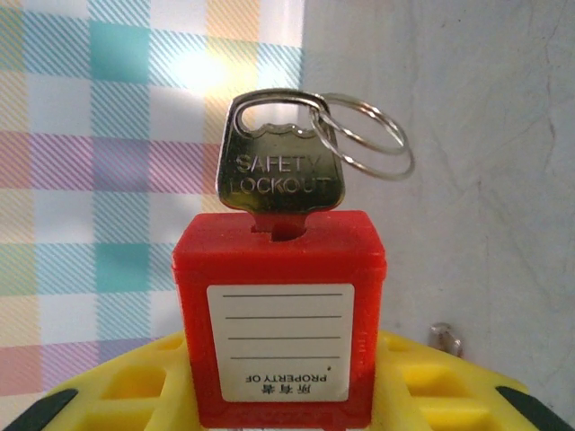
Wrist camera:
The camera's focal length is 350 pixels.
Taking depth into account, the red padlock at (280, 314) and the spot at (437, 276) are 23.9cm apart.
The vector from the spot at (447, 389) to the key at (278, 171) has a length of 5.5cm.
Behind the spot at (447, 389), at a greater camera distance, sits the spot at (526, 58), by 13.0cm.
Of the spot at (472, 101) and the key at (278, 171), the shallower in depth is the key at (278, 171).
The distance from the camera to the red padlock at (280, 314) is 6.4cm.
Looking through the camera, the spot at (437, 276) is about 26.9cm away.
